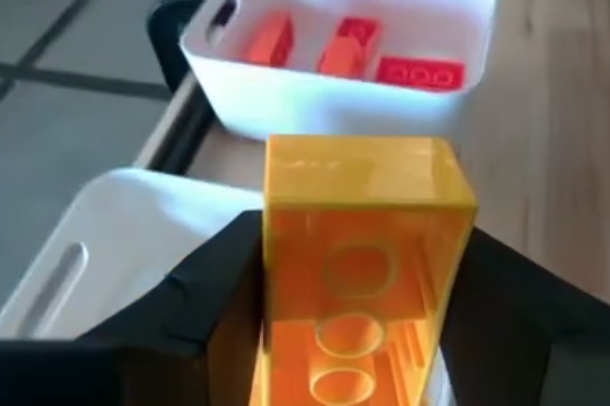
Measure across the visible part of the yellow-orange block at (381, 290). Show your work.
True size: about 3.0 cm
Edge pixels: (264, 282), (450, 296)
Size in pixels = sqrt((450 - 264)^2 + (296 - 282)^2) = 187 px
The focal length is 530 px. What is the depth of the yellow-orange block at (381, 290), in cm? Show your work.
Depth = focal length * true size / size in pixels = 530 * 3.0 / 187 = 8.5 cm
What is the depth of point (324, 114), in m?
0.346
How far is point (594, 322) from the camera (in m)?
0.064
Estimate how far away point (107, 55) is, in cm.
192.8
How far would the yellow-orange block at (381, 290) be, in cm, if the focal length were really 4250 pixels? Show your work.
Depth = focal length * true size / size in pixels = 4250 * 3.0 / 187 = 68.2 cm
